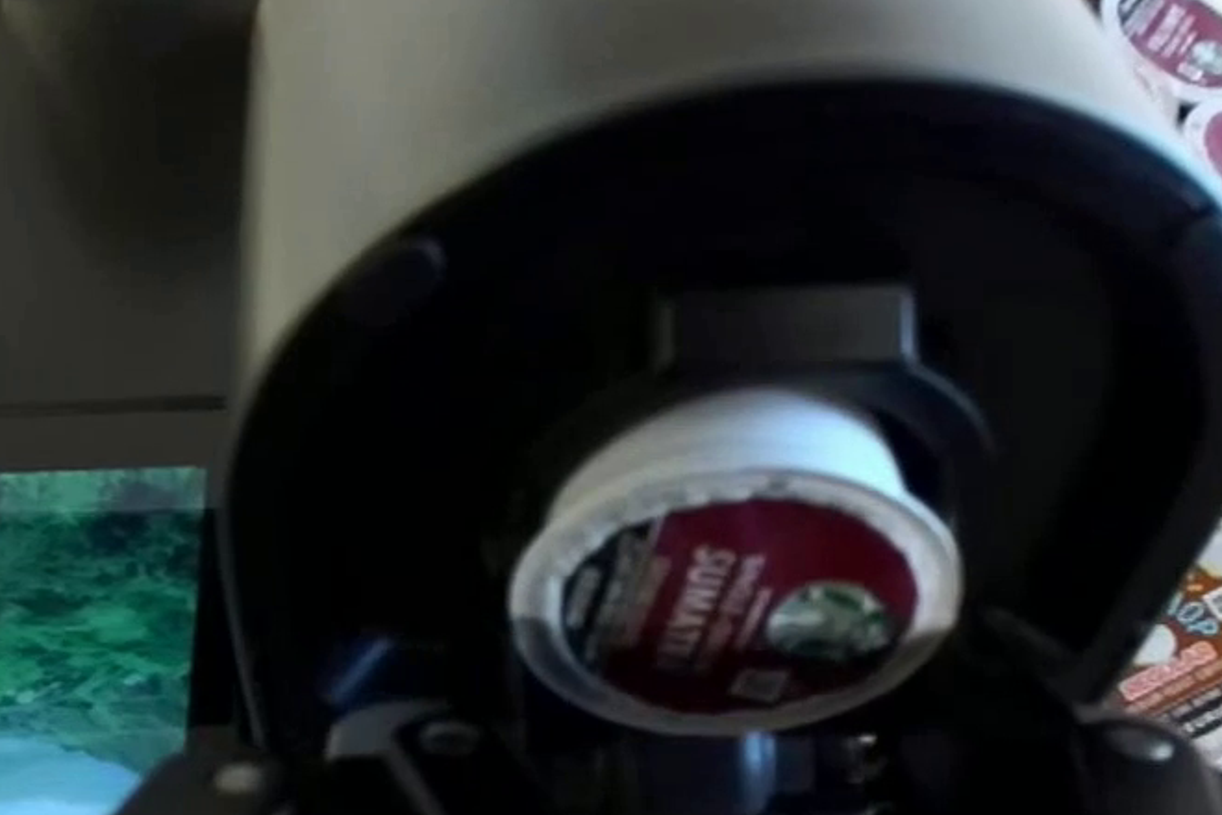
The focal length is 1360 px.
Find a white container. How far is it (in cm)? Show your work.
Pixel: (734, 589)
Endpoints: (563, 696), (897, 463)
Apparent size = sqrt((897 - 563)^2 + (696 - 463)^2) = 407 px
Actual size ≈ 4.7 cm
Depth = focal length * actual size / apparent size = 1360 * 4.7 / 407 = 15.7 cm
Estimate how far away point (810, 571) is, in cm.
14.6
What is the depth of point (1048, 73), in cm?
12.1
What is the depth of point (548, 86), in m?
0.121
